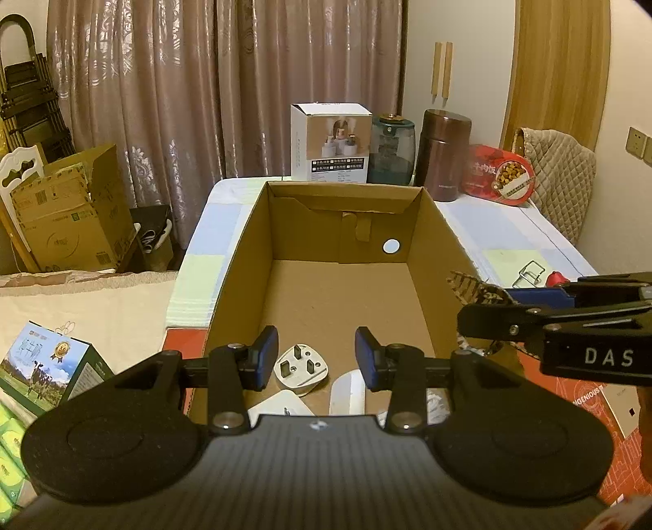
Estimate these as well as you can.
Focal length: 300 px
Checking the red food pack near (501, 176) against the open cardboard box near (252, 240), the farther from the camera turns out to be the red food pack.
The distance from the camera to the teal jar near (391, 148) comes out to 582 millimetres.
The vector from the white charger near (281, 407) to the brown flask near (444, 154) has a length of 573 millimetres.
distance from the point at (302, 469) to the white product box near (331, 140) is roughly 557 millimetres
